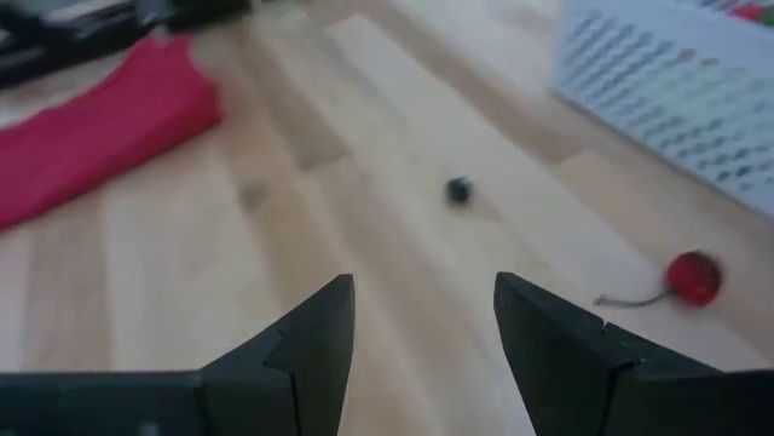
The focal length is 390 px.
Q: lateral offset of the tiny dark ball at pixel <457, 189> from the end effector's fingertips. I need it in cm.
right 2.9 cm
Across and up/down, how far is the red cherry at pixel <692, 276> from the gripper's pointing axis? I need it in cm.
right 12.5 cm, down 2.9 cm
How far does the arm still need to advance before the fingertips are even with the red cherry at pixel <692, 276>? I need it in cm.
~5.8 cm
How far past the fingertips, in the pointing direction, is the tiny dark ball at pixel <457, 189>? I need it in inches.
~4.9 in
